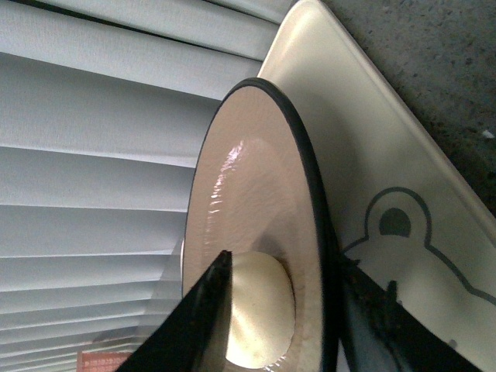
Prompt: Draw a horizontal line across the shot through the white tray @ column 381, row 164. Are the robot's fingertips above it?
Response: No.

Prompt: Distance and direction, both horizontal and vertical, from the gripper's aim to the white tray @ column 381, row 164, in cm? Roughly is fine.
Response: 5cm to the right and 1cm up, then it's aligned.

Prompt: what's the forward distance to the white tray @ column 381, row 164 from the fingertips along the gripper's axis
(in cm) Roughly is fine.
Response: 5cm.

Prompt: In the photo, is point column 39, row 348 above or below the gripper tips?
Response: Point column 39, row 348 appears below the gripper tips in the photo.

